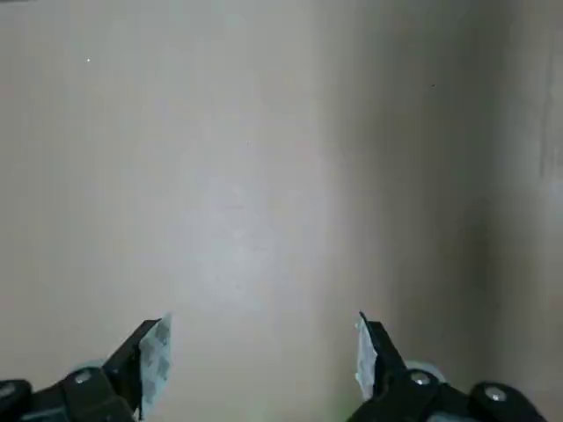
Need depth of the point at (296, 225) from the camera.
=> 582 mm.
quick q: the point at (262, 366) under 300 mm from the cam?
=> No.
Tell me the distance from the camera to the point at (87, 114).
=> 558 mm.
